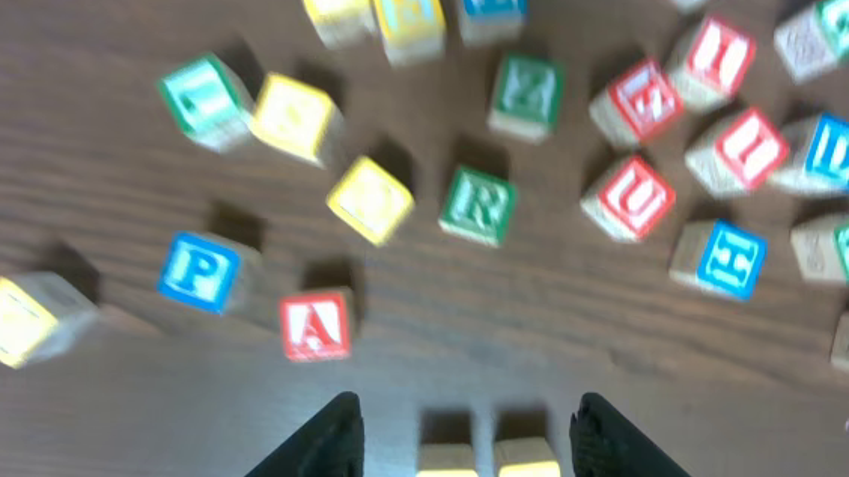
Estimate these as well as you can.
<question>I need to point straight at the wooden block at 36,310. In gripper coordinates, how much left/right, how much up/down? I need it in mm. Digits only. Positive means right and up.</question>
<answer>[-193, -50]</answer>
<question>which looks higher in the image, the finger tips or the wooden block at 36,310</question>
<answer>The wooden block at 36,310</answer>
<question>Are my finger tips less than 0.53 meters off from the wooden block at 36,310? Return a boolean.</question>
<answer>True</answer>
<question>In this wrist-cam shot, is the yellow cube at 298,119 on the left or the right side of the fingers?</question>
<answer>left</answer>
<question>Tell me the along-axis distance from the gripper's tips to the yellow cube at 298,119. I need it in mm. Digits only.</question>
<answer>159</answer>
